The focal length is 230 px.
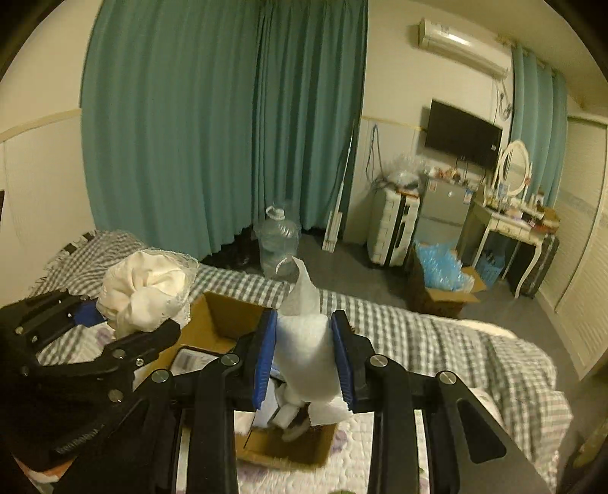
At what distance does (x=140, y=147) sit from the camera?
0.767m

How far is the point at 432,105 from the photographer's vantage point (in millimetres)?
1332

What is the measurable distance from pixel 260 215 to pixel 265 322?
2.065 metres

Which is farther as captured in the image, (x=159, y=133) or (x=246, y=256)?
(x=246, y=256)

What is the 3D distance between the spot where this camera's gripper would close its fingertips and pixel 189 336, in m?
0.226

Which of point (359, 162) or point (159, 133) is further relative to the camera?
point (359, 162)

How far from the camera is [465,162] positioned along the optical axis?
1.483 metres

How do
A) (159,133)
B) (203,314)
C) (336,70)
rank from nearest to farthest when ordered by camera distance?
(203,314), (159,133), (336,70)

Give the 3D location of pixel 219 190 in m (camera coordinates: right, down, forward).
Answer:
(-0.585, -0.450, 1.515)

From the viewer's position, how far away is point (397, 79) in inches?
53.46

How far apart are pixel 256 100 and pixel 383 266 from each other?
5.643 ft

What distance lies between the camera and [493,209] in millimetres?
1371

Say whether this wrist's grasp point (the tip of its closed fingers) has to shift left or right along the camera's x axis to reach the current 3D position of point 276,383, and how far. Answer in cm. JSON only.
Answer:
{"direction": "left", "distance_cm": 3.8}

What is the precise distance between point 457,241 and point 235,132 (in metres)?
1.838

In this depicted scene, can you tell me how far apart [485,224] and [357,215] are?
1.098 metres

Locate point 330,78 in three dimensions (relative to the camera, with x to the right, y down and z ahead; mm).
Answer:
(216, -1448, 1513)

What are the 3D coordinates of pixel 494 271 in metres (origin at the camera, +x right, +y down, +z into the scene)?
(1.538, 0.137, 1.434)

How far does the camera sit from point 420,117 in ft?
4.772

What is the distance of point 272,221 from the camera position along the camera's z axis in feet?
4.903

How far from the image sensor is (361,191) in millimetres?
1869

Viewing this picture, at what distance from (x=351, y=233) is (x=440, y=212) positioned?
82.9cm

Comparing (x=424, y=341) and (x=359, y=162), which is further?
(x=359, y=162)

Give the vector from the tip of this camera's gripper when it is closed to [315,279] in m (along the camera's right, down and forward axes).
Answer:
(0.076, 0.131, 1.499)

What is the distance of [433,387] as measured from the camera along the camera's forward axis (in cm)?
6.1

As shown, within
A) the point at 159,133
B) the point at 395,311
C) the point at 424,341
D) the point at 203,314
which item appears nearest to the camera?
the point at 203,314

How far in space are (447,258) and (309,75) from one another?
5.710 feet

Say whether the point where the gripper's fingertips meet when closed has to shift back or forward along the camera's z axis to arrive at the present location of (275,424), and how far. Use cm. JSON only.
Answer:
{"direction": "forward", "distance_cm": 9.3}
